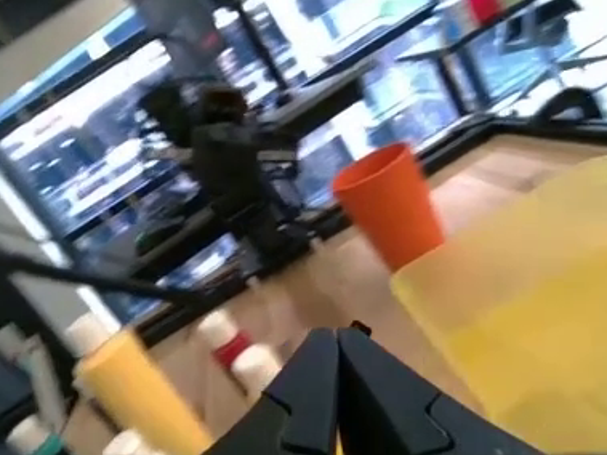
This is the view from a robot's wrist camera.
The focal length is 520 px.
Is it true that the part of the translucent yellow tray seen at (599,305) is anywhere but the right half of the image?
No.
Is it false that the translucent yellow tray seen at (599,305) sits right of the photo's centre?
No.
